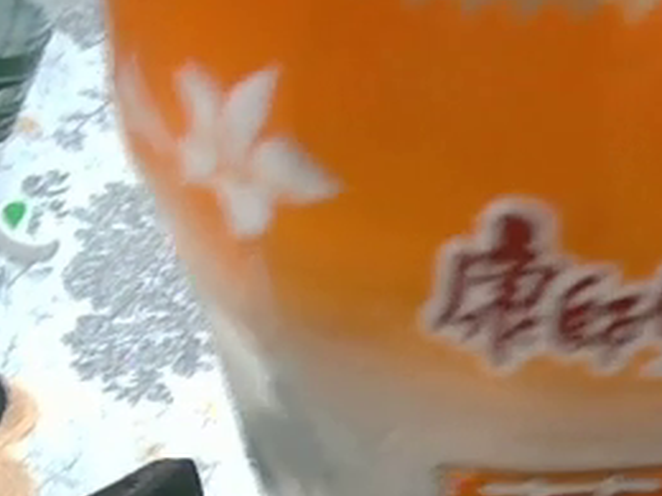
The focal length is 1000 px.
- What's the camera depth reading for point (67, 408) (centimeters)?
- Roughly 46cm.
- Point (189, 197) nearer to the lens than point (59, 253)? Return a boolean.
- true
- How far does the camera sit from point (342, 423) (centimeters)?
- I'd estimate 8cm.
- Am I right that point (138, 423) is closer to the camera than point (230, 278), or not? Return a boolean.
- false
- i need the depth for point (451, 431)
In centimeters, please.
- Approximately 7cm.
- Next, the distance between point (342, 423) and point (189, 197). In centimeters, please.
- Around 2cm, point to point.
